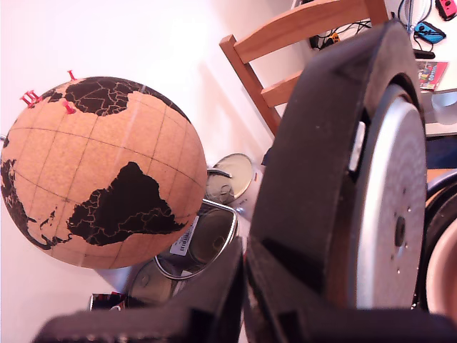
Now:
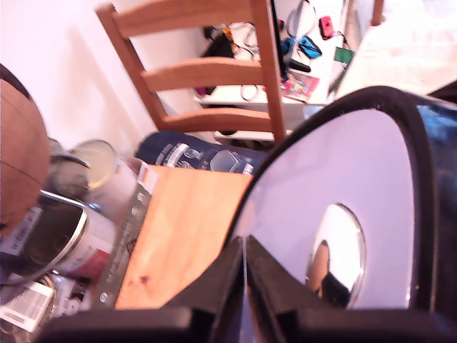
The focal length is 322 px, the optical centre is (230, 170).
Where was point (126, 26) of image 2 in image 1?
[246, 52]
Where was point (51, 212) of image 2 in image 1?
[207, 218]
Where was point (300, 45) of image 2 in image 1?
[417, 32]
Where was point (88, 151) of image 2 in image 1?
[228, 164]
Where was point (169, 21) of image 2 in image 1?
[284, 37]
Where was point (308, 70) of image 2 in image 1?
[432, 56]
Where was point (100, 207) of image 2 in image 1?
[245, 211]
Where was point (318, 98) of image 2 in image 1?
[450, 83]
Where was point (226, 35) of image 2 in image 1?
[333, 40]
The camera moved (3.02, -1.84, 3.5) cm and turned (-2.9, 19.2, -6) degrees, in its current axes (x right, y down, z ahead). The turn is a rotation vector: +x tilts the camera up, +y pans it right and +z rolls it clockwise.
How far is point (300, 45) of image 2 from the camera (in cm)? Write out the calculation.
Same point in image 1: (417, 32)
Lens distortion: small
With the camera's turn undone = (417, 32) rotated by (2.9, -19.2, 6) degrees = (307, 44)
Disparity in x = 307 − 300 = 7 px, too small to triangulate
Depth by eye ≈ 111.2 cm
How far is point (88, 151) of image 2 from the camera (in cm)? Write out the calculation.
Same point in image 1: (228, 164)
Lens distortion: small
With the camera's turn undone = (228, 164) rotated by (2.9, -19.2, 6) degrees = (117, 141)
Disparity in x = 117 − 88 = 29 px
Pixels from centre = 117 − 230 = -113 px
Depth = (focal length × move right − pixels from centre × move ahead) / disparity = (322 × 3.02 − (-113) × 3.5) / 29 = (972.44 − (-395.5)) / 29 = 1367.94 / 29 = 47.2 cm
